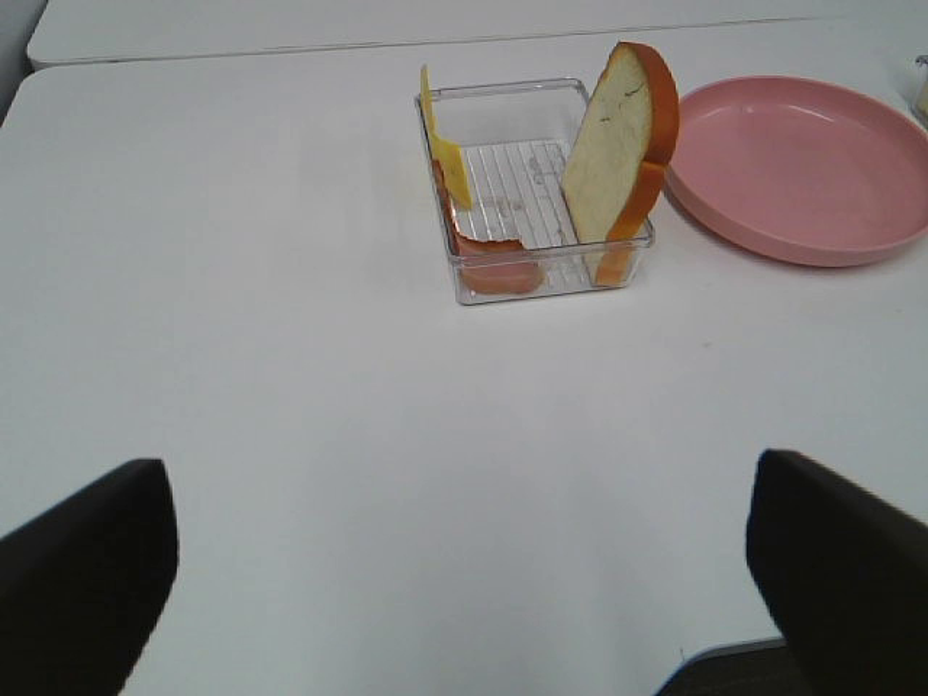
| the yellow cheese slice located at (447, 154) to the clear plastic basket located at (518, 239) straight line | 3.4 in. |
